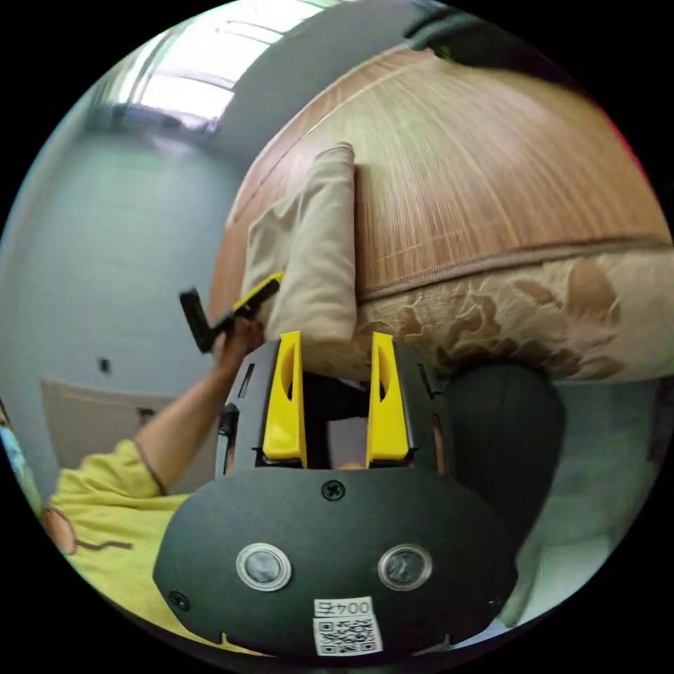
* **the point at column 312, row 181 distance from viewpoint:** 25 cm
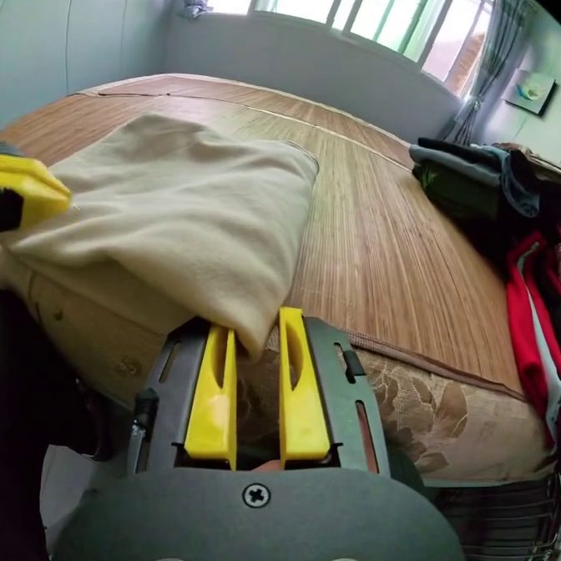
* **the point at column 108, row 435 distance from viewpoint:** 42 cm
